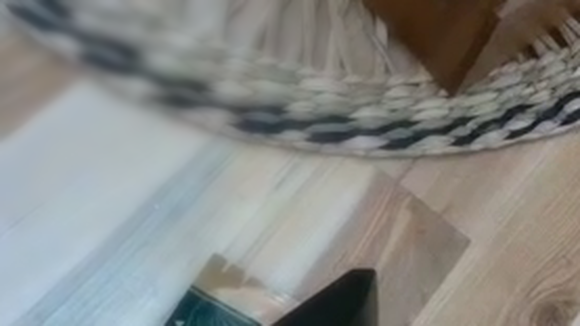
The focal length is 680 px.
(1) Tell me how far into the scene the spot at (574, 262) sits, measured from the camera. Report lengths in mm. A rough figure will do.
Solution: 220
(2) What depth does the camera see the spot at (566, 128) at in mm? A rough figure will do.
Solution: 238
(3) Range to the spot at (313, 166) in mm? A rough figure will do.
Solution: 227
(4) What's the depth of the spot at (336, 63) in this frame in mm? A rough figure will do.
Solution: 240
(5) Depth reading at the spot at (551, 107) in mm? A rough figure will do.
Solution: 240
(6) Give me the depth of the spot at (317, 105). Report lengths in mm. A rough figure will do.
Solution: 232
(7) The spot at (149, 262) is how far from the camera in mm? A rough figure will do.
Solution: 211
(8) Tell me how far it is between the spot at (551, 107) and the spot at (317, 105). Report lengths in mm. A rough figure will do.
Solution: 87
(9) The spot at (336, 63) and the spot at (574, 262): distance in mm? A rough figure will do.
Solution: 108
